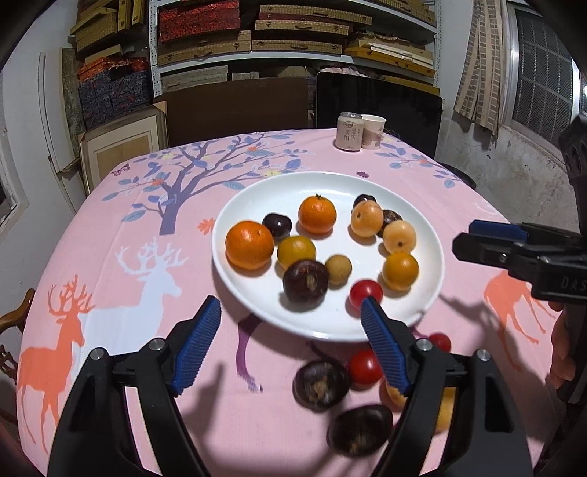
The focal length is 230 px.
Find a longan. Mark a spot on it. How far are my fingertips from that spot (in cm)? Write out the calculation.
Where the fingertips would meet: pixel (289, 300), depth ≈ 13.1 cm
Longan: pixel (338, 270), depth ≈ 20.1 cm
Forward = object depth − fingertip depth = 20.1 − 13.1 = 7.0 cm
Right of the fingertips ≈ 4.4 cm
Down from the fingertips ≈ -0.9 cm
Straight-line distance = √(forward² + right² + down²) = √(7.0² + 4.4² + (-0.9)²) = 8.3 cm
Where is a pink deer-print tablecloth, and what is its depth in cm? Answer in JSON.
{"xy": [110, 279], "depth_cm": 20.6}
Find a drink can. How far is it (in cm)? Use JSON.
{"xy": [349, 132], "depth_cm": 47.3}
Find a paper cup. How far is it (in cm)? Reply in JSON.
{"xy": [373, 131], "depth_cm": 48.9}
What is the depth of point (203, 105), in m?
1.029
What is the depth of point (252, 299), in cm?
18.3
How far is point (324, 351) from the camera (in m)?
0.173
